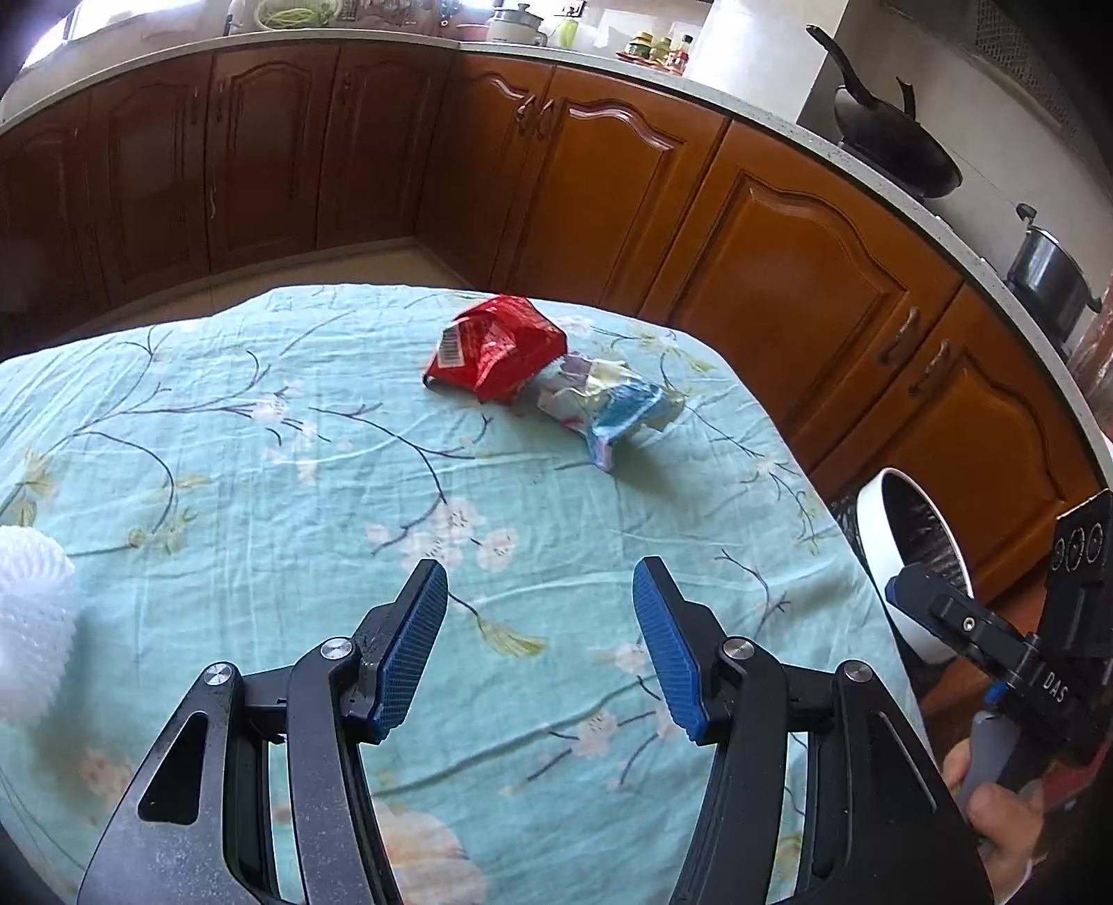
The teal floral cloth at pixel column 241, row 479 would fall on which page of a book spread, right or left, if the image is printed mirrored?
right
Imagine wiping the image blank with a sideways stroke beginning at the left border. Does the teal floral cloth at pixel column 241, row 479 vanish ahead of the centre point?
yes
